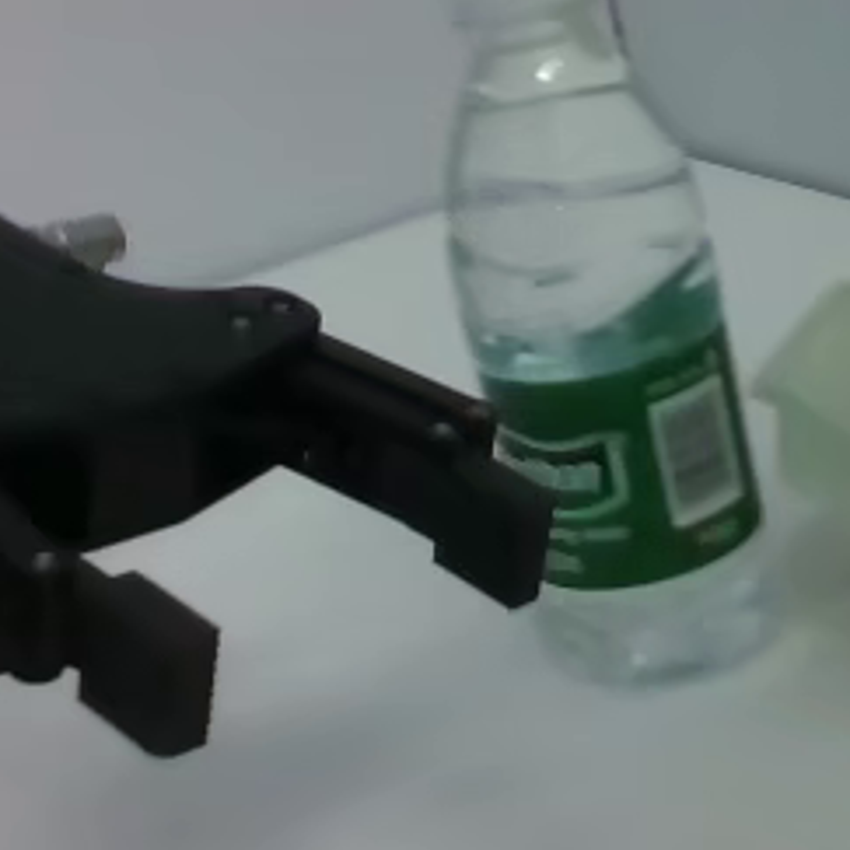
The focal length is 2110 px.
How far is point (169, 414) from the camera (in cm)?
34.2
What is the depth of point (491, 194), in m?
0.461
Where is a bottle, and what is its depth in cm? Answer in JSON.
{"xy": [582, 239], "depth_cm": 45.9}
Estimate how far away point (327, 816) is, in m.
0.482
